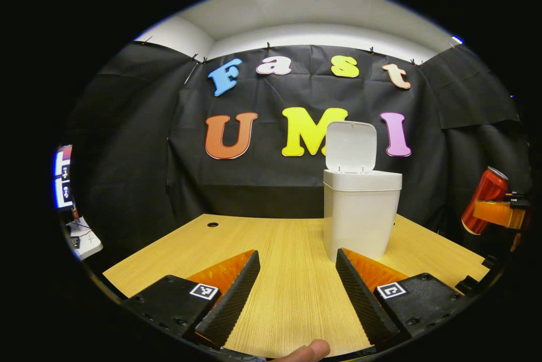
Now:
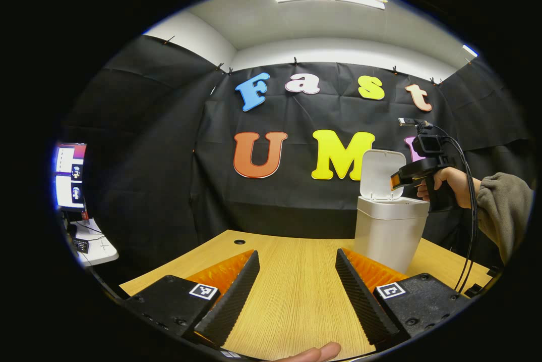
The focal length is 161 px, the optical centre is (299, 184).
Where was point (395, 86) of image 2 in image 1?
[371, 65]
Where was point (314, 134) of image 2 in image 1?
[284, 112]
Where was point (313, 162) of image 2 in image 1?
[283, 140]
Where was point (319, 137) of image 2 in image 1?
[289, 114]
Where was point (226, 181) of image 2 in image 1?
[198, 165]
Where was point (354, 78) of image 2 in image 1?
[327, 58]
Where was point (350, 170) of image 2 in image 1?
[321, 146]
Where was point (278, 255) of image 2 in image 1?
[250, 237]
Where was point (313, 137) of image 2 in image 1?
[283, 114]
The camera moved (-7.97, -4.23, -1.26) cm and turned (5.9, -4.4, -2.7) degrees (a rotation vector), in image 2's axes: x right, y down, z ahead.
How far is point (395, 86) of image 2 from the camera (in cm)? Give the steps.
In image 1: (371, 65)
Lens distortion: too large to triangulate
Depth ≈ 77.6 cm
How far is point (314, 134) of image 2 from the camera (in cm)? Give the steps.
In image 1: (284, 112)
Lens distortion: too large to triangulate
Depth ≈ 79.9 cm
